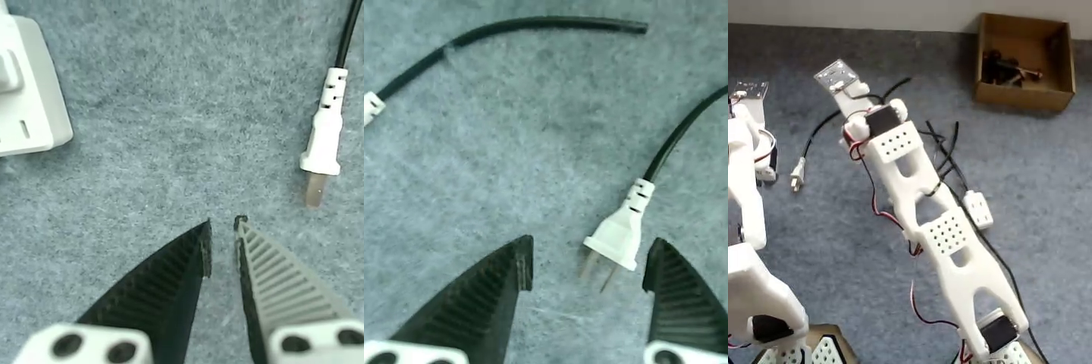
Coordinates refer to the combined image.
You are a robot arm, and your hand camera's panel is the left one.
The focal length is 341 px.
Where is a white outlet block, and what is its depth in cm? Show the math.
Pixel: (17, 98)
Opposite edges: (26, 18), (26, 152)
Size in pixels = 152 - 18 = 134 px
Physical size ≈ 4.9 cm
Distance = focal length * physical size / size in pixels = 341 * 4.9 / 134 = 12.5 cm
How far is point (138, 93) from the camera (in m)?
0.140
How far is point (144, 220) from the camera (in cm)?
16.4
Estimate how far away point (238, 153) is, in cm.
14.8
